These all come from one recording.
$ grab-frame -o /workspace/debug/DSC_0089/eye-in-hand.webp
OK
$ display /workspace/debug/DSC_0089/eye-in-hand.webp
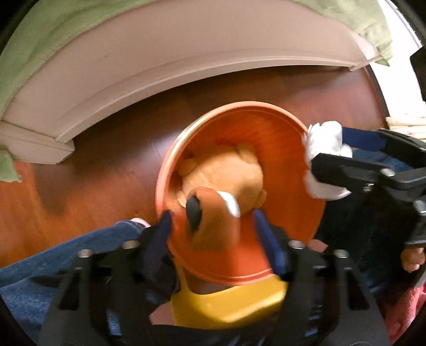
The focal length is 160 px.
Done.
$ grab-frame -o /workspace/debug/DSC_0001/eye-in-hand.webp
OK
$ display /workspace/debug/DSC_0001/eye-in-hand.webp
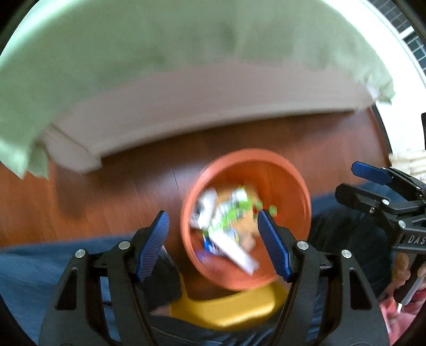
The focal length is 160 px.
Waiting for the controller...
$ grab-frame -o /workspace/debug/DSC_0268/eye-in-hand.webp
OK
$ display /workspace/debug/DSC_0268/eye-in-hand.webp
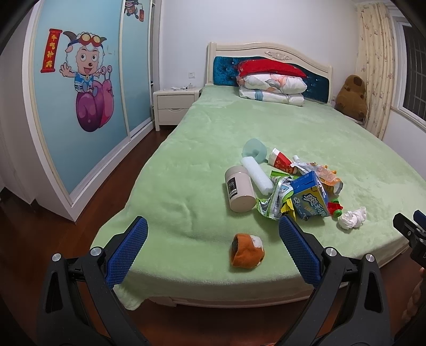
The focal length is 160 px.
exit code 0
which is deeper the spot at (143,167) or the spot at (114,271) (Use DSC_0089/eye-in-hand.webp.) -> The spot at (143,167)
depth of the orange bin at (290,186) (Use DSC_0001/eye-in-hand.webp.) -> 30.3 cm
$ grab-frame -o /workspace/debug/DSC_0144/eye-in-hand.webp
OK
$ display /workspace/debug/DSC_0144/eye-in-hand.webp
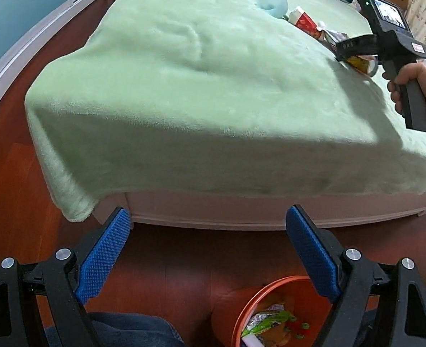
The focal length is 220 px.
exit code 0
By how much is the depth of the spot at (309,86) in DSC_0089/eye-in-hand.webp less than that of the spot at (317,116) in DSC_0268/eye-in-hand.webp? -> 54.5 cm
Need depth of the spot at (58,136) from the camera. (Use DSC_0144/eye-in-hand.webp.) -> 19.1 cm
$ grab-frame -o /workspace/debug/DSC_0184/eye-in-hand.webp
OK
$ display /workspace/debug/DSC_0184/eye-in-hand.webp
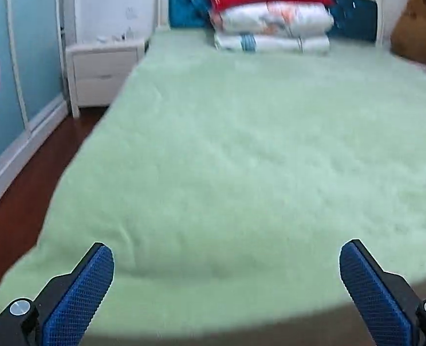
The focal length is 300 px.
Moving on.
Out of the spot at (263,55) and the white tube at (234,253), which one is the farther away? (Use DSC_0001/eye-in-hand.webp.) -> The white tube at (234,253)
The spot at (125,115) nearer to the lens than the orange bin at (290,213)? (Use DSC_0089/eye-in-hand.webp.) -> No
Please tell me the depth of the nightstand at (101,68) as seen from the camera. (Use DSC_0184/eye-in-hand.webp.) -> 178.7 cm
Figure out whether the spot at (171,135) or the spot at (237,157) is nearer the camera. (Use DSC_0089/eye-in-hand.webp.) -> The spot at (237,157)
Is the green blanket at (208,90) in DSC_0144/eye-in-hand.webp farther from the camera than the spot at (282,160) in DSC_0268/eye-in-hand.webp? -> No
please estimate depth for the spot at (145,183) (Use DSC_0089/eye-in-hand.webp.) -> 39.7 cm
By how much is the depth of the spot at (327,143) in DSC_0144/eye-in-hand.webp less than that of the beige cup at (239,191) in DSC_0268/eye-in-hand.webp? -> 4.0 cm
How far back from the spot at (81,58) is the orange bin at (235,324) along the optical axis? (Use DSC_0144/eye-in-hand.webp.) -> 11.3 cm
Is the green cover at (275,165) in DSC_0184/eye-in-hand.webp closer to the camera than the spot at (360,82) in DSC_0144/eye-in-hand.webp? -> No
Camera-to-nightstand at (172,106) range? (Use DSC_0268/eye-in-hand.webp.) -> 174.3 cm
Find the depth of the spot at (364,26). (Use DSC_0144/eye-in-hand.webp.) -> 95.4 cm
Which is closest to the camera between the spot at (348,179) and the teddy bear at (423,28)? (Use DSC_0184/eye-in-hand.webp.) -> The spot at (348,179)
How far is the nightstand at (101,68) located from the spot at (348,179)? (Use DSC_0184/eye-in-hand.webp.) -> 176.6 cm
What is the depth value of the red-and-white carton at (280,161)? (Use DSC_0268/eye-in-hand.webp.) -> 39.7 cm
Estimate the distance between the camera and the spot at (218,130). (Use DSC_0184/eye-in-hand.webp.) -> 62.0 cm
